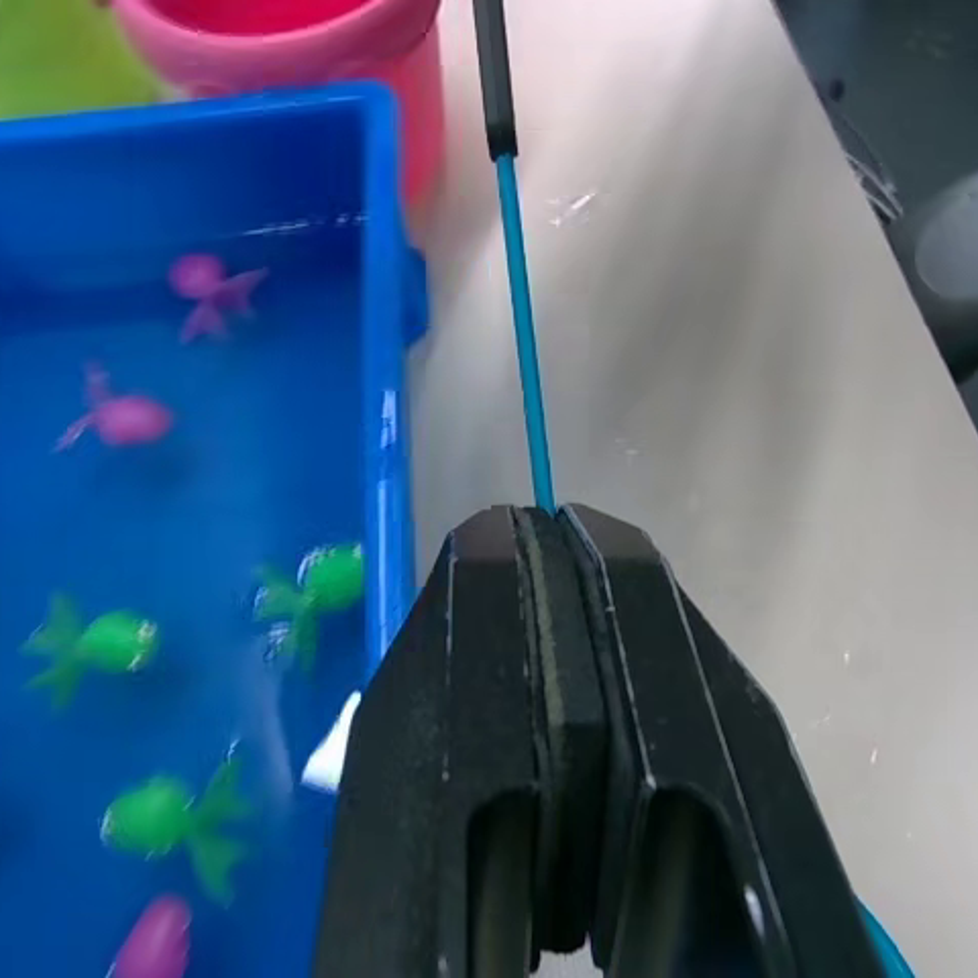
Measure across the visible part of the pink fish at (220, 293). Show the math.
Actual size ≈ 2.6 cm
Endpoints: (216, 257), (225, 334)
Apparent size = √((225 - 216)² + (334 - 257)²) = 78 px
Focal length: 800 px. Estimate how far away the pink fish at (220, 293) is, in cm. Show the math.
Depth = focal length · actual size / apparent size = 800 · 2.6 / 78 = 26.7 cm
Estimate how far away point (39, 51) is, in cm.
29.3
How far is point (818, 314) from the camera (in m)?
0.321
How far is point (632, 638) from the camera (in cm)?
6.4
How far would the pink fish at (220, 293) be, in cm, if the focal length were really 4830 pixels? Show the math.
Depth = focal length · actual size / apparent size = 4830 · 2.6 / 78 = 161.0 cm
